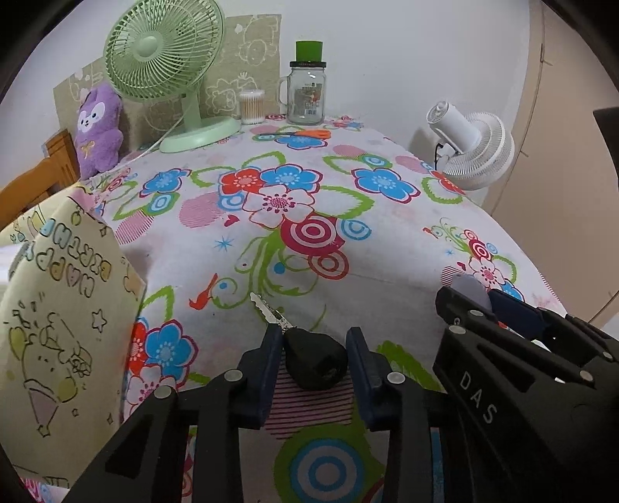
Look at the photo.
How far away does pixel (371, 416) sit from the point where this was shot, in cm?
about 6 centimetres

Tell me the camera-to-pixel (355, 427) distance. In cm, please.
about 10 centimetres

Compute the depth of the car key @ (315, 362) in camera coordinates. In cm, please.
about 11 centimetres

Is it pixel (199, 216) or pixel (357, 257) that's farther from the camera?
pixel (199, 216)

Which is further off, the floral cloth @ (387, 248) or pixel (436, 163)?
pixel (436, 163)

